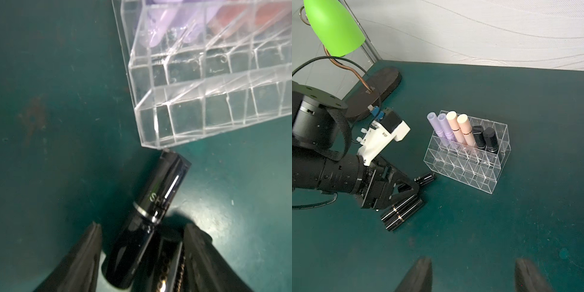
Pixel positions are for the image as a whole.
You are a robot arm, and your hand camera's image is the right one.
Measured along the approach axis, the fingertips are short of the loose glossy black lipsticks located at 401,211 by twenty-three centimetres.
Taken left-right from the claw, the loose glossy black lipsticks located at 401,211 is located thirteen centimetres left.
